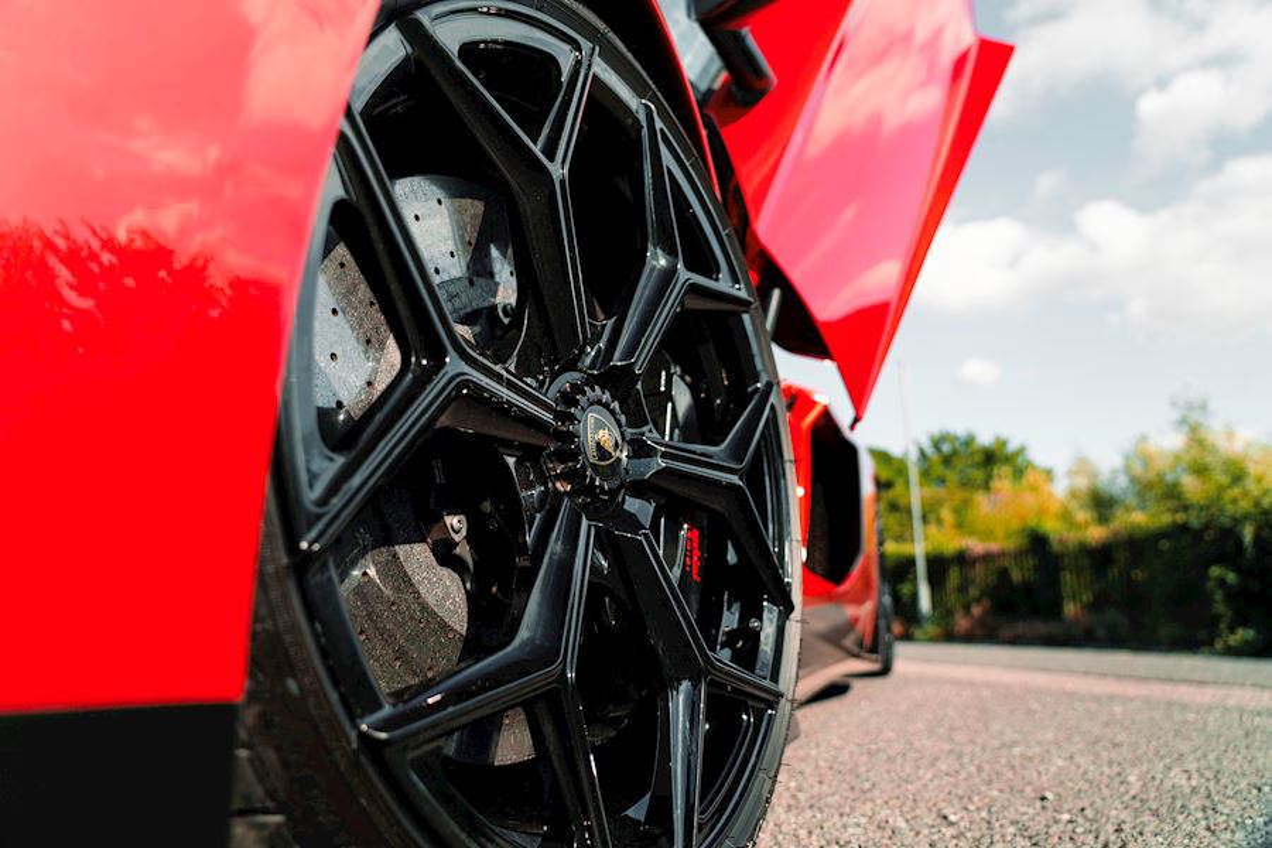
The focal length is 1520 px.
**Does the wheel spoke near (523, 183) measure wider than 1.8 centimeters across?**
Yes.

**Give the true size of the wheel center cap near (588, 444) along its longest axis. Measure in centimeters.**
Approximately 7.6 centimeters.

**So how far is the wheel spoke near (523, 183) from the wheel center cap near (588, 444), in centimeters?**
Approximately 15.6 centimeters.

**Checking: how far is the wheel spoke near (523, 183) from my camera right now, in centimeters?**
Approximately 88.1 centimeters.

